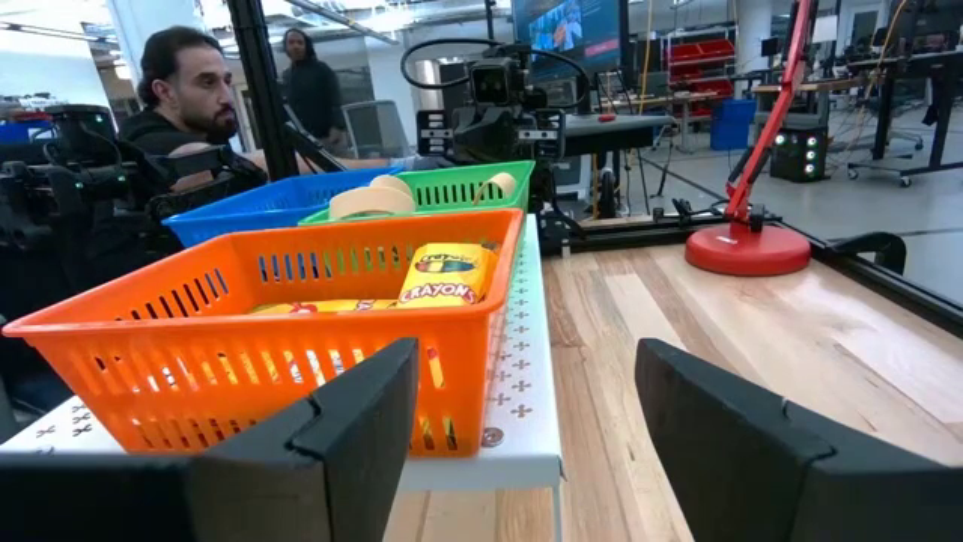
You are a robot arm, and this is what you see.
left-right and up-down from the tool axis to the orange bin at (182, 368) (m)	0.102 left, 0.023 down
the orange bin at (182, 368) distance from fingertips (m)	0.109
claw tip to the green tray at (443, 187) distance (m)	0.271
